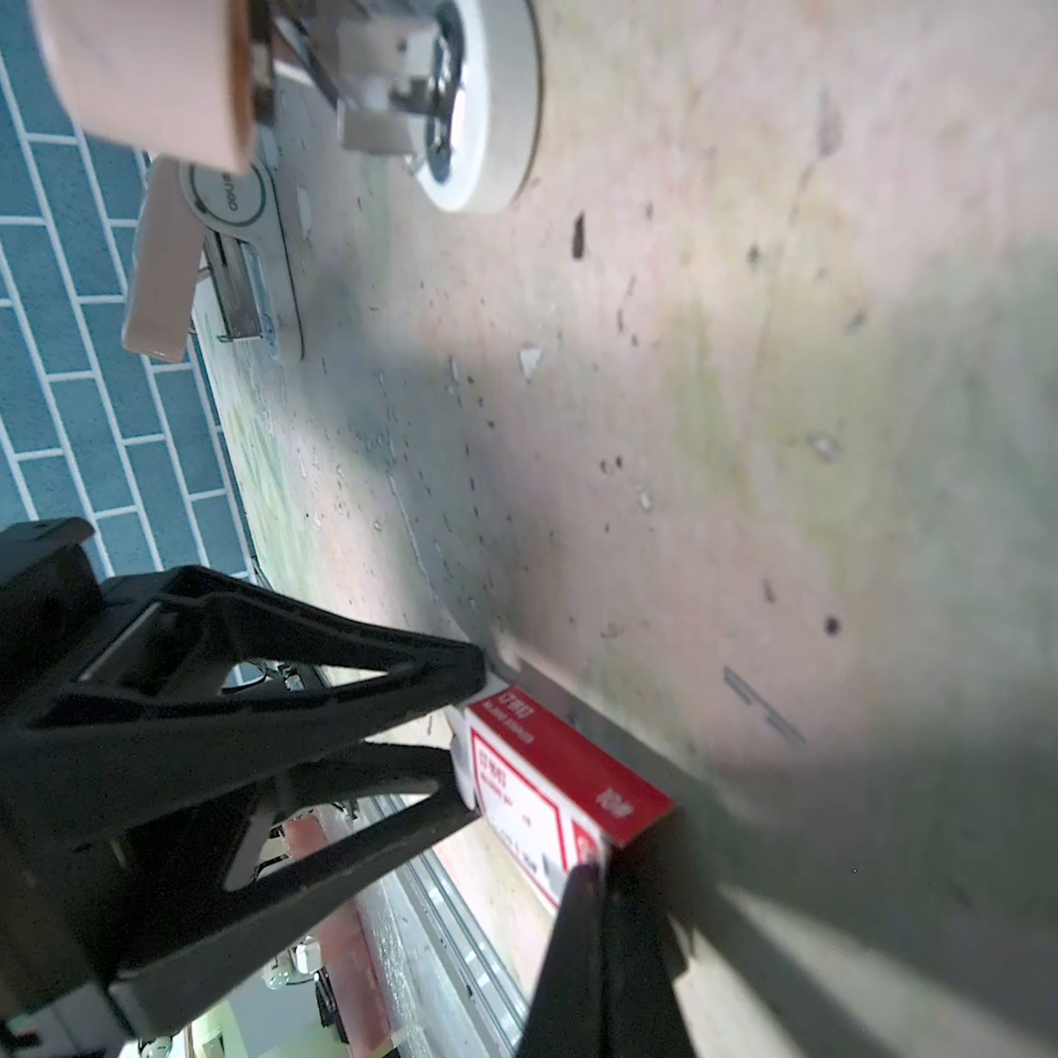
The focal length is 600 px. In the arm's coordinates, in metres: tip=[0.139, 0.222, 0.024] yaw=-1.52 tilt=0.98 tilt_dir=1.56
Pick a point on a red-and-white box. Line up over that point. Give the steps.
Red-and-white box: at (566, 806)
Spot straight below the gripper: (647, 856)
Error right in the image ≈ -0.006 m
Error up in the image ≈ 0.012 m
Image right, in the arm's axes = (cos(yaw), sin(yaw)) = (cos(-1.52), sin(-1.52)) = (0.051, -0.999)
Image up, in the arm's axes = (-sin(yaw), cos(yaw)) = (0.999, 0.051)
Move = error right × image right + error up × image up = -0.006 × (0.051, -0.999) + 0.012 × (0.999, 0.051) = (0.012, 0.007) m
Target = tip + move = (0.139, 0.222) + (0.012, 0.007) = (0.151, 0.229) m
Distance to move = √(0.012² + 0.007²) = 0.014 m
Lined up before the move (within 0.02 m)? 0.014 < 0.02, so yes
